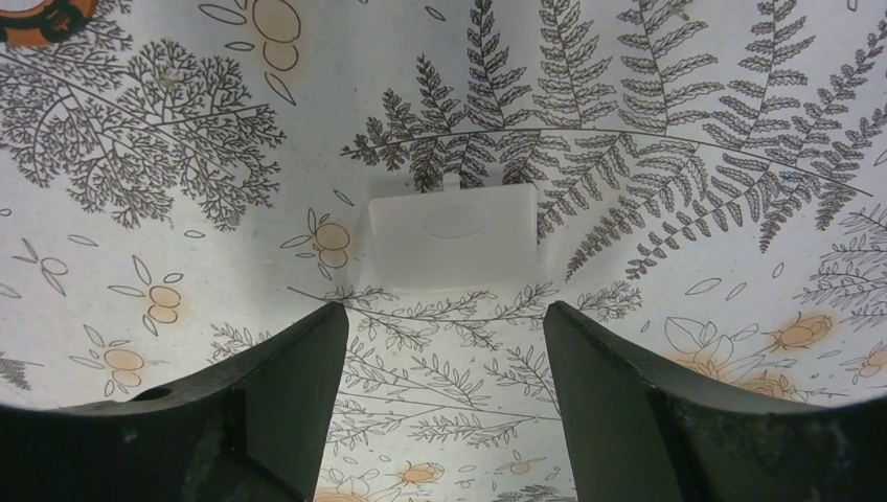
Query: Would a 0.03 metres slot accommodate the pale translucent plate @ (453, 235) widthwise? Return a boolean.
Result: false
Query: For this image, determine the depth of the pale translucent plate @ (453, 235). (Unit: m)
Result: Close to 0.138 metres.
